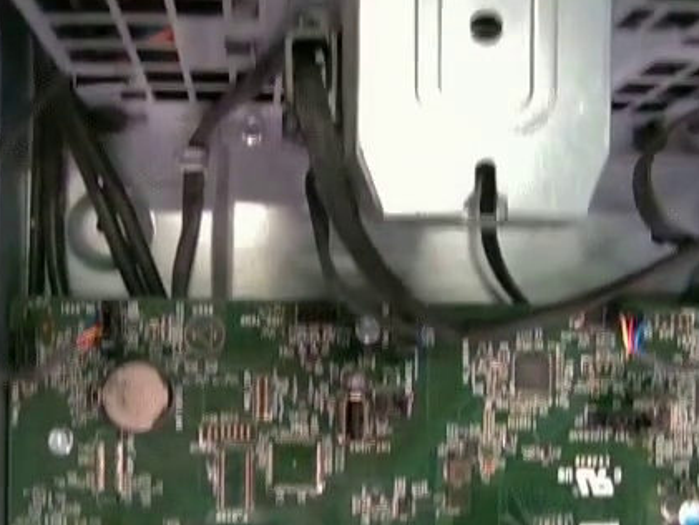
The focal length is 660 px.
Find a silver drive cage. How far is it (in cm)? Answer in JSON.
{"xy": [485, 87], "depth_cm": 12.2}
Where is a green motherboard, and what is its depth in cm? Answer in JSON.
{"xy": [286, 437], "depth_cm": 20.4}
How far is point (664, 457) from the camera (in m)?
0.206
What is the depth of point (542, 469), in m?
0.206
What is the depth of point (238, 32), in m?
0.163
